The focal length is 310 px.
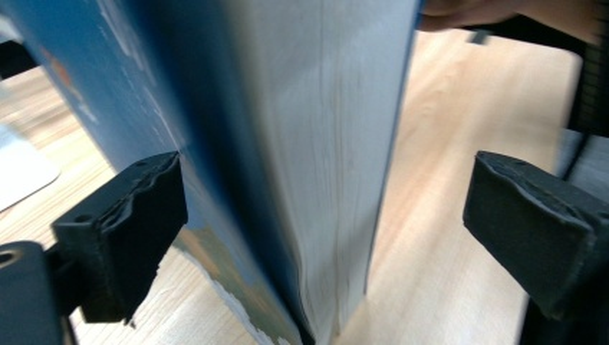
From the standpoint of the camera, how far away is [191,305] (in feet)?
0.636

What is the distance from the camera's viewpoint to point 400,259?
20.9 cm

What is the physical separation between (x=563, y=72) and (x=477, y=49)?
0.329 ft

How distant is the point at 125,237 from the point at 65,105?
38.7cm

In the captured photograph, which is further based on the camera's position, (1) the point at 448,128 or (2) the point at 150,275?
(1) the point at 448,128

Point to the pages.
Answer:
(323, 160)

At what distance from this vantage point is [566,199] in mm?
63

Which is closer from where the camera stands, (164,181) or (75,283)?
(75,283)

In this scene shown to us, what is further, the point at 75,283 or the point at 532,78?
the point at 532,78

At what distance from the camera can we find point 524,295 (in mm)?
190

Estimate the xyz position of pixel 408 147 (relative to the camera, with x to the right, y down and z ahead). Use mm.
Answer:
(95, -23, 286)

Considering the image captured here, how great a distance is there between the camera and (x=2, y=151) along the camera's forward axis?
298 millimetres

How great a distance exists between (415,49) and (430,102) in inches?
4.93

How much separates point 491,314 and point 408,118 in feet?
0.631

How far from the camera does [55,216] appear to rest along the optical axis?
244 mm

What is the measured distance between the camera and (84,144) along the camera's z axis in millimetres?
305

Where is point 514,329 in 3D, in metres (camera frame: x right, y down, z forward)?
(0.120, 0.090, 0.176)

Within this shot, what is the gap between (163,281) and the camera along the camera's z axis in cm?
20.5
